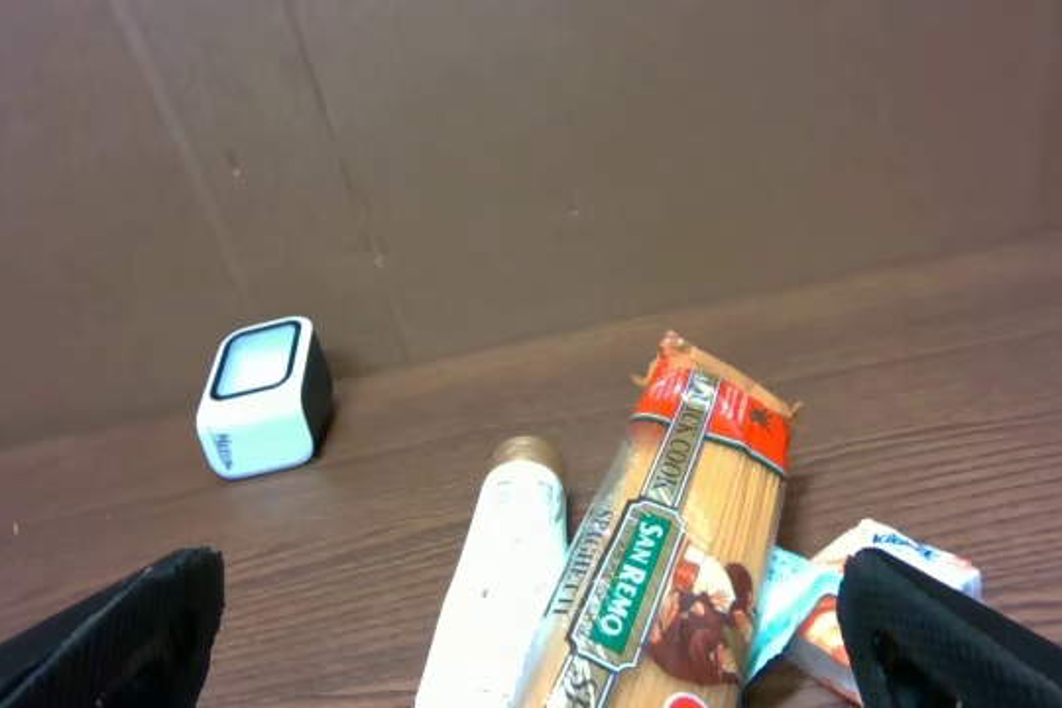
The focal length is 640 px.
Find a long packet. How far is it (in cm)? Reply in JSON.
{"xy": [646, 628], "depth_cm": 23.2}
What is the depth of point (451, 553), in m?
0.384
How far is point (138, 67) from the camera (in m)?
0.547
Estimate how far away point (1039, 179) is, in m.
0.556
